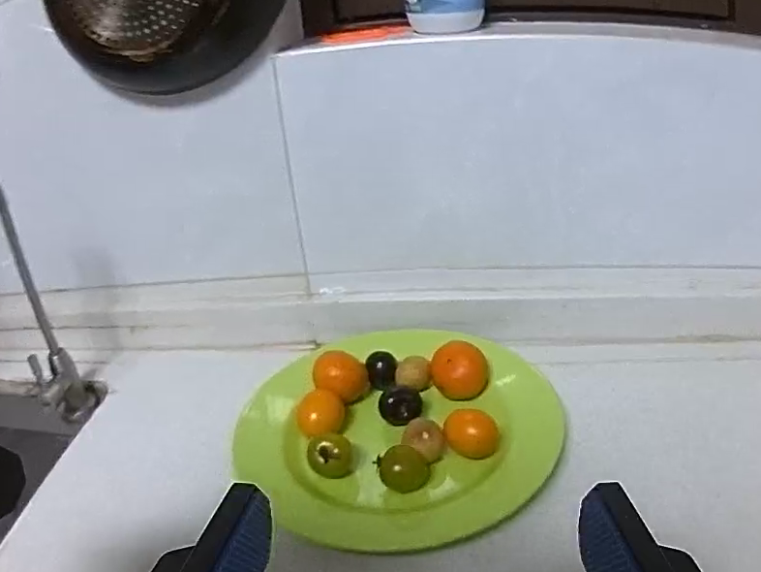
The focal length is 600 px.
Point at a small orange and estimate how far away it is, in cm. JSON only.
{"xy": [472, 432], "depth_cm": 36.3}
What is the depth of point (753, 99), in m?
0.38
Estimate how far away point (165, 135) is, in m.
0.44
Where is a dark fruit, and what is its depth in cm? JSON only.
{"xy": [397, 406], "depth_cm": 39.7}
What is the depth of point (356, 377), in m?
0.42
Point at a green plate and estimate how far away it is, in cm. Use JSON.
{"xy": [467, 497], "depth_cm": 33.5}
